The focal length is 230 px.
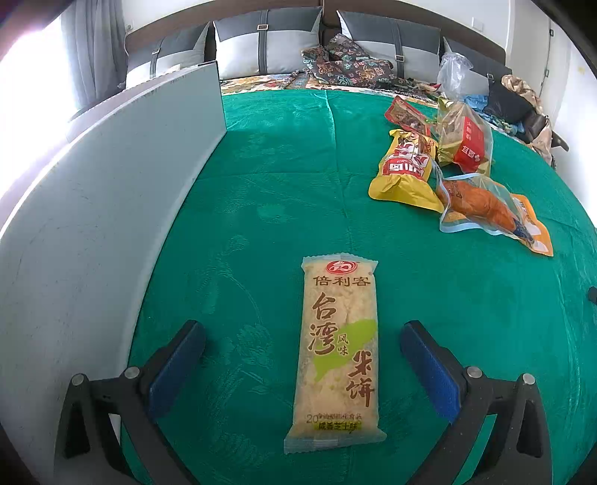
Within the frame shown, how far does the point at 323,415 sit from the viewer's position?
0.075 meters

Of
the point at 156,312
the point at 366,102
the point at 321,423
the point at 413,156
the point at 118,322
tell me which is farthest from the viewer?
the point at 366,102

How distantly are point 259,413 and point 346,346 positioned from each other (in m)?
0.052

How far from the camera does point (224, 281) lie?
0.424ft

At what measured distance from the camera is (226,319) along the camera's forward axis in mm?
115

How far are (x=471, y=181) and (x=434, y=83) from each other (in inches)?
45.38

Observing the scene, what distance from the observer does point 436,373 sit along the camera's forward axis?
0.223ft

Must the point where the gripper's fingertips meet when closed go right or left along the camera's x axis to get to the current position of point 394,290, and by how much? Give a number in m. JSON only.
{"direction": "right", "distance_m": 0.054}

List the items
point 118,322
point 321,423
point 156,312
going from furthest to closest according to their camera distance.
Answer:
point 156,312 → point 118,322 → point 321,423

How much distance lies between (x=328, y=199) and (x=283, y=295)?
0.278 feet

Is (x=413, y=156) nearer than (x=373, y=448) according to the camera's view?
No

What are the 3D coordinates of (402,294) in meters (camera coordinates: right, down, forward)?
(0.059, 0.022, 0.123)

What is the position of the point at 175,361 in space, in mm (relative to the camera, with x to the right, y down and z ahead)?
(-50, 42, 75)

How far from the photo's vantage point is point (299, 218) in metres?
0.159

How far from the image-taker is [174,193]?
158mm

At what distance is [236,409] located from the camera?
0.288 feet

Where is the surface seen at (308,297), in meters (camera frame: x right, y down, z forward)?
(0.004, 0.020, 0.111)

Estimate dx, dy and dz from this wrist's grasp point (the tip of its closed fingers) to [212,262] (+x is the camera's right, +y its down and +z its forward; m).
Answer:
(-0.055, -0.031, 0.006)

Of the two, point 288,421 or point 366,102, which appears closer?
point 288,421

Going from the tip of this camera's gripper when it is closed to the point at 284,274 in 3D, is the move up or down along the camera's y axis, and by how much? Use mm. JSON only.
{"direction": "up", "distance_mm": 24}

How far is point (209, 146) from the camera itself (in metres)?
0.213

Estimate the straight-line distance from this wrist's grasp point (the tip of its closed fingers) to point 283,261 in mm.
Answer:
34

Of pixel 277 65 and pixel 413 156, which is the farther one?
pixel 277 65

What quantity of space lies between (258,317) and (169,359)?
0.053m

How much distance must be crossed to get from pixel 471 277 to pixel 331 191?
125mm

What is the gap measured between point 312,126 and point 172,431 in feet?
1.046

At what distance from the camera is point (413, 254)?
140mm
